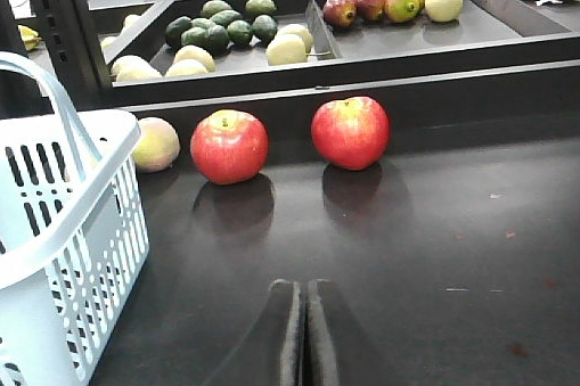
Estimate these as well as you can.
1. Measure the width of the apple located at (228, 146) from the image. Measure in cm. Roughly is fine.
10 cm.
